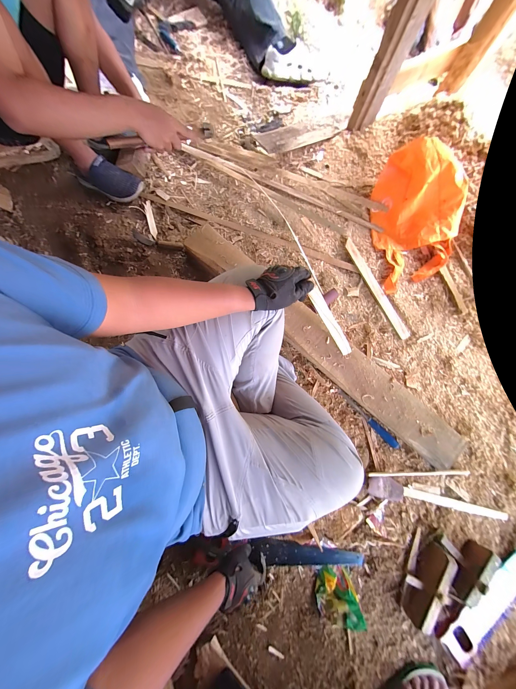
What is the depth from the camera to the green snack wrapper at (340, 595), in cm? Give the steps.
Edges: (327, 565), (348, 630)
True size across the line of sight: about 18.5 cm
Size in the image = sqrt((348 - 327)^2 + (630 - 565)^2) = 68 px
Focal length: about 220 px
Distance = focal length * true size / size in the image = 220 * 18.5 / 68 = 59.9 cm
